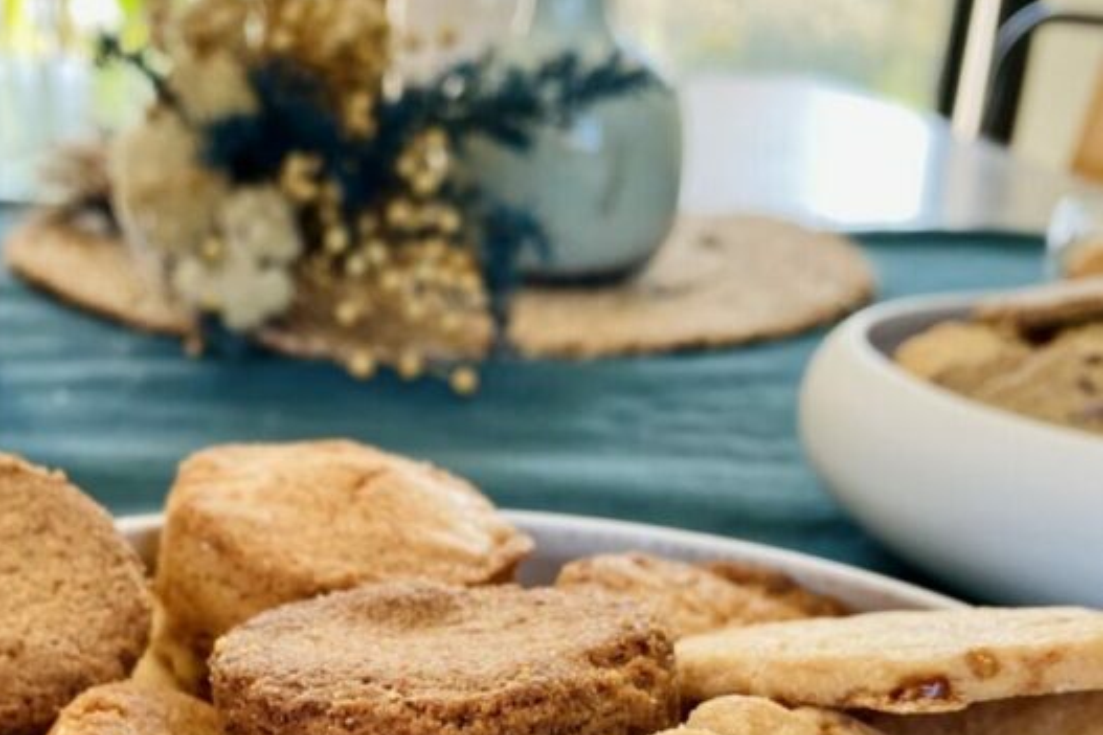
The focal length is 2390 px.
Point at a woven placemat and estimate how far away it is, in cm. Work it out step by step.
Location: (545, 317)
Edge pixels: (5, 260), (871, 292)
Span in the image = √((871 - 5)² + (292 - 260)²) = 867 px
Actual span ≈ 30.3 cm
Depth = focal length × actual span / span in the image = 2390 × 30.3 / 867 = 83.5 cm
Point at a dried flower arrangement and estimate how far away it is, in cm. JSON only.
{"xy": [340, 153], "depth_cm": 77.2}
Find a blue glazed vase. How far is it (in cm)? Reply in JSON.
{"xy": [589, 153], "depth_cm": 81.5}
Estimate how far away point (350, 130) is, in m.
0.773
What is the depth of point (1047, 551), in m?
0.545
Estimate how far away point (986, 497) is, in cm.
55.6
